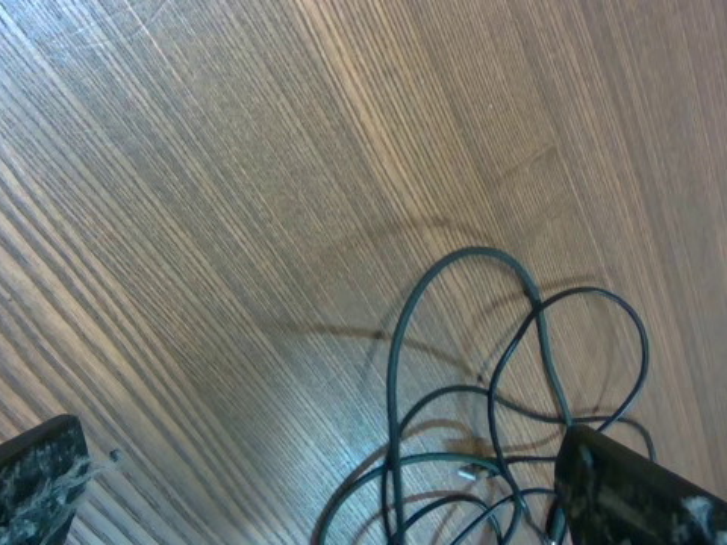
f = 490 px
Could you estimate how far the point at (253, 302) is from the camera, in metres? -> The point at (253, 302) sits about 0.214 metres away.
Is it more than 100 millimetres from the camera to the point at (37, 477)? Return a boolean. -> False
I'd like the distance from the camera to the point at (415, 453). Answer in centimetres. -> Roughly 27.3 centimetres from the viewpoint.
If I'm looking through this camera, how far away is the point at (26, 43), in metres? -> Estimated at 0.159 metres.
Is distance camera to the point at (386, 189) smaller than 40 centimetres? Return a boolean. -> True
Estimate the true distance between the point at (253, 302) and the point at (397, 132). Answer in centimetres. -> That's roughly 10.2 centimetres.
